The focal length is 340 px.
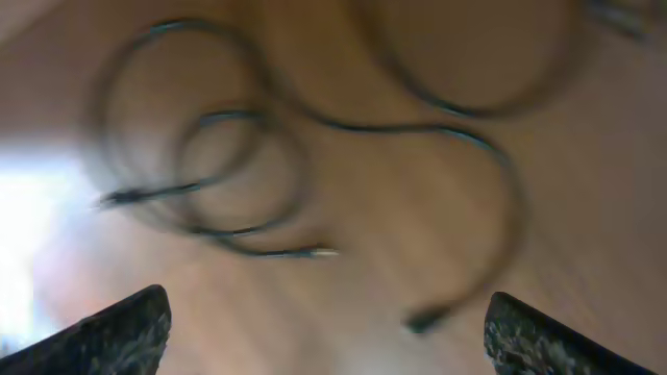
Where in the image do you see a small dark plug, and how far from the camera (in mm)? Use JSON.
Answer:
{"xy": [423, 320], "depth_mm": 314}

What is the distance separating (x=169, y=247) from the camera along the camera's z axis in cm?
31.3

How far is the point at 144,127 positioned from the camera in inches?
12.13

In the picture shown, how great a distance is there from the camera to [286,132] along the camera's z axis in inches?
12.10

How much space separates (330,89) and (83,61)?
0.745ft

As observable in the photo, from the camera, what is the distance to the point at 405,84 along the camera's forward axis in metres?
0.305

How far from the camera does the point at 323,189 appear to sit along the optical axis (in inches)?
12.18

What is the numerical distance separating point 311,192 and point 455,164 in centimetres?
13.4

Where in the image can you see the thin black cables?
(513, 213)

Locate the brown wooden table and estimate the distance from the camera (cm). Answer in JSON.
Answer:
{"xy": [603, 259], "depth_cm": 31.1}

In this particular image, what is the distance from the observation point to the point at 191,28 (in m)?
0.304

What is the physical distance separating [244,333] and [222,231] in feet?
0.323

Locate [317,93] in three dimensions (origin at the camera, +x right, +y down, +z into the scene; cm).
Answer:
(-1.6, -8.6, 30.6)

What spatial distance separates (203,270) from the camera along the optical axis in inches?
12.36

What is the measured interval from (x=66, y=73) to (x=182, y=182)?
5.75 inches

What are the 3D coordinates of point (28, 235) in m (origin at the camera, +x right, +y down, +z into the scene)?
(-0.287, 0.045, 0.314)

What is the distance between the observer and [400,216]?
0.310 m
